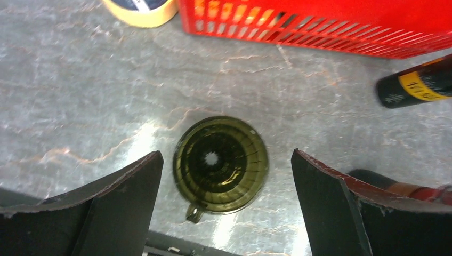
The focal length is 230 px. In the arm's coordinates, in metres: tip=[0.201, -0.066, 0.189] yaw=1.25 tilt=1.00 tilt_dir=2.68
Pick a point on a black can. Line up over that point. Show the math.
Black can: pixel (418, 85)
Where the gripper would land: (201, 155)
Error right in the picture ~ 0.291 m
Error up in the picture ~ 0.097 m
Picture right, in the arm's axes = (cos(yaw), sin(yaw)) = (cos(1.25), sin(1.25)) = (0.315, 0.949)
Picture up, in the arm's axes = (-sin(yaw), cos(yaw)) = (-0.949, 0.315)
Move = error right * picture right + error up * picture up = 0.291 * (0.315, 0.949) + 0.097 * (-0.949, 0.315) = (0.000, 0.307) m
New position = tip + move = (0.201, -0.066) + (0.000, 0.307) = (0.201, 0.241) m
Distance to move = sqrt(0.000**2 + 0.307**2) = 0.307 m
Lined up already (within 0.02 m)? 0.307 >= 0.02, so no
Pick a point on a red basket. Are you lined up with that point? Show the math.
Red basket: pixel (388, 29)
Where the gripper would land: (201, 155)
Error right in the picture ~ 0.212 m
Error up in the picture ~ 0.152 m
Picture right, in the arm's axes = (cos(yaw), sin(yaw)) = (cos(1.25), sin(1.25)) = (0.315, 0.949)
Picture up, in the arm's axes = (-sin(yaw), cos(yaw)) = (-0.949, 0.315)
Move = error right * picture right + error up * picture up = 0.212 * (0.315, 0.949) + 0.152 * (-0.949, 0.315) = (-0.077, 0.249) m
New position = tip + move = (0.201, -0.066) + (-0.077, 0.249) = (0.124, 0.183) m
Distance to move = sqrt((-0.077)**2 + 0.249**2) = 0.261 m
Lined up (within 0.02 m)? 0.261 >= 0.02, so no
